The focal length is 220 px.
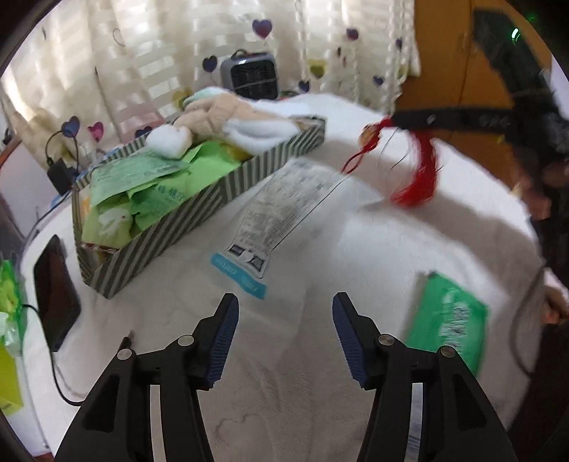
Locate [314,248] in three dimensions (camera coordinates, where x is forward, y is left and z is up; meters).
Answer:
(0.176, -0.025, -0.005)

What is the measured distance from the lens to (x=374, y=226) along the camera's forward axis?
187 millimetres

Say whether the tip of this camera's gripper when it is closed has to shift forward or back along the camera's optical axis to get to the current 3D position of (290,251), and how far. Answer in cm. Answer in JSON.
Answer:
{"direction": "forward", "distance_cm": 4.5}

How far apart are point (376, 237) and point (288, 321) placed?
10.6cm

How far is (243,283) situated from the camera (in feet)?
0.50

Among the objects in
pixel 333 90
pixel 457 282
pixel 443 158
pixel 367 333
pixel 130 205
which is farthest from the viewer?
pixel 333 90

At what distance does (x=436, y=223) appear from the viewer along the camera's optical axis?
18.8 cm

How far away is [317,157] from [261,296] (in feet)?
0.62

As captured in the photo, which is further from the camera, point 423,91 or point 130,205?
point 423,91

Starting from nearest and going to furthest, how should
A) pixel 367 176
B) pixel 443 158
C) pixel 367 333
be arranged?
pixel 367 333, pixel 367 176, pixel 443 158

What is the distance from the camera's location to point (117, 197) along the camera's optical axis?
0.554ft

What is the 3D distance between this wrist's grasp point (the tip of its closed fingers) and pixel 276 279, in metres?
0.03

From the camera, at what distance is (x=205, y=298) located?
15.2 centimetres

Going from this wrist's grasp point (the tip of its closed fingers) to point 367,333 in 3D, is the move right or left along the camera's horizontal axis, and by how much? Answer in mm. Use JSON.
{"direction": "right", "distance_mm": 34}

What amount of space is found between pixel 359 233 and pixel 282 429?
0.16 m

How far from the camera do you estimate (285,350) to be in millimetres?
128

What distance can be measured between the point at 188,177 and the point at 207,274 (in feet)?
0.38

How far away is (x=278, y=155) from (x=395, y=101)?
3.102 ft

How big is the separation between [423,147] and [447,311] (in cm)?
14.2

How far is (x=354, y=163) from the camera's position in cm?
24.9

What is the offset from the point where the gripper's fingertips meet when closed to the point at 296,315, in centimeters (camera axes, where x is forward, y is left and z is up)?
(1.3, -0.9, -1.5)

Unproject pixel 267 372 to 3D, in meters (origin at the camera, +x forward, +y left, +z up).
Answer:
(0.120, 0.010, -0.082)

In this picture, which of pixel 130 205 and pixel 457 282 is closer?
pixel 457 282

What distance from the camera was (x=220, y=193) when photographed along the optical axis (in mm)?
192

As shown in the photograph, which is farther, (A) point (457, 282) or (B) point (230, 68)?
(B) point (230, 68)

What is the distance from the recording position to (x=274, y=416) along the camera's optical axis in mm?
102

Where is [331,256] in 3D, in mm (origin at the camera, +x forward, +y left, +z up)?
(171, -37, -11)
